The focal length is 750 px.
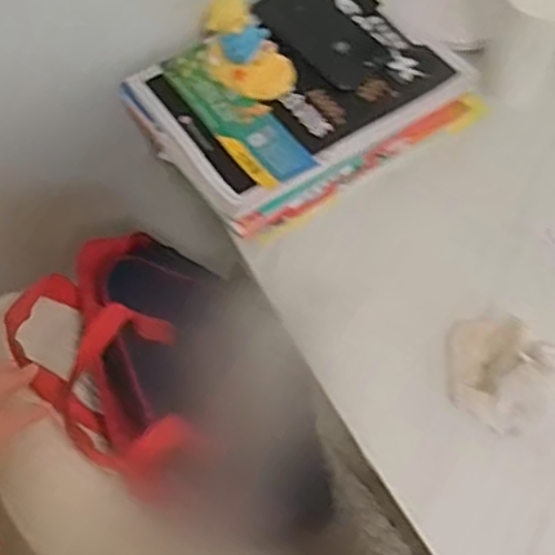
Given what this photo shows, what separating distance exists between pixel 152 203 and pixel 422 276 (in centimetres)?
49.9

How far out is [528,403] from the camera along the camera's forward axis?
2.044ft

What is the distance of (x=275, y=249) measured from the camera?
2.361 ft

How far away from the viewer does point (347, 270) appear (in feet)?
2.374

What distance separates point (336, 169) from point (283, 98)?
0.096m

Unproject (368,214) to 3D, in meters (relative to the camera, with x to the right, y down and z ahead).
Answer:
(0.092, -0.063, 0.752)

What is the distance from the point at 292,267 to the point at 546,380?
0.819 feet

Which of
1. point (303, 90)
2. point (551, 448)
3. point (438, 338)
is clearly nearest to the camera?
point (551, 448)

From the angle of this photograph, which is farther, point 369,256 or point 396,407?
point 369,256

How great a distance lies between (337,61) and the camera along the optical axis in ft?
2.574

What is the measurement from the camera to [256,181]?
70.3 cm

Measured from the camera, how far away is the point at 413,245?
2.437 ft

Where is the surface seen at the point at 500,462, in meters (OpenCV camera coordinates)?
(0.186, 0.155, 0.622)

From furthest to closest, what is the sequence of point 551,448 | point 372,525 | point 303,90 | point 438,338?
1. point 372,525
2. point 303,90
3. point 438,338
4. point 551,448

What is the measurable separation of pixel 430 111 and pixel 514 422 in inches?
12.71

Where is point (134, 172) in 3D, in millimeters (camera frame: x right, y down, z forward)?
(-207, -153, 1080)

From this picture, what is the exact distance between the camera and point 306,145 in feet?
2.381

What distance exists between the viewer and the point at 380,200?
2.493 ft

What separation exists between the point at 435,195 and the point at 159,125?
294 millimetres

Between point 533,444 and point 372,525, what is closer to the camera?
point 533,444

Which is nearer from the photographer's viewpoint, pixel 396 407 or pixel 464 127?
pixel 396 407

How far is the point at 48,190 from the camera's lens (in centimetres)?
105.8

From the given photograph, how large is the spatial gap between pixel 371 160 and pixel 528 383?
10.77 inches
